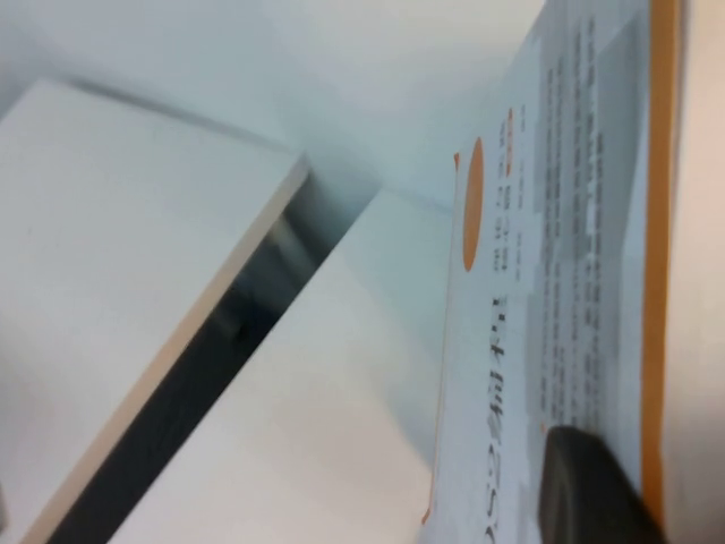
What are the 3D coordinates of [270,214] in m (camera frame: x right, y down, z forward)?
(-0.114, -0.091, 0.869)

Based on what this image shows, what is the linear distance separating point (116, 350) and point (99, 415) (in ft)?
0.257

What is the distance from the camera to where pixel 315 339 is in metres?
0.732

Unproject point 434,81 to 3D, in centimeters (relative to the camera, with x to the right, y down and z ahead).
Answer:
(6.5, -18.0, 60.3)

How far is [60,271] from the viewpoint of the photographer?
2.898ft

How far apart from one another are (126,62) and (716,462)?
37.15 inches

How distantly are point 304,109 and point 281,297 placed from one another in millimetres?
558

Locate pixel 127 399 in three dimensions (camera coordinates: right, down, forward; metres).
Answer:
(-0.255, 0.124, 0.758)

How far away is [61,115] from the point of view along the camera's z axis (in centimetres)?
107.0

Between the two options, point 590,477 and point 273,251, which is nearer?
point 590,477

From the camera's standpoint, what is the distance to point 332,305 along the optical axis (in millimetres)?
750

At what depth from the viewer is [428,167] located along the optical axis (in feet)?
2.347

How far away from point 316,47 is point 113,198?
0.416 metres

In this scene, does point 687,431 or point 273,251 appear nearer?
point 687,431

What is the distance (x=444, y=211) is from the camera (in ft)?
2.552

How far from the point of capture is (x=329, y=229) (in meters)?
0.988

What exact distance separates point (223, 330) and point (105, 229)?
2.149ft

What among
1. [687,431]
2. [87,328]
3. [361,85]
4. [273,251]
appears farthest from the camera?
[273,251]

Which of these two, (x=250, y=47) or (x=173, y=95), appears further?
(x=173, y=95)

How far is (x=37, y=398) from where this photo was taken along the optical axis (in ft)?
2.560

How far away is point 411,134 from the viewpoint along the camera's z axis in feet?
2.249

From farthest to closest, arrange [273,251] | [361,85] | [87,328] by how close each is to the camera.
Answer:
[273,251], [87,328], [361,85]

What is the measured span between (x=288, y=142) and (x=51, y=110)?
1.560 ft
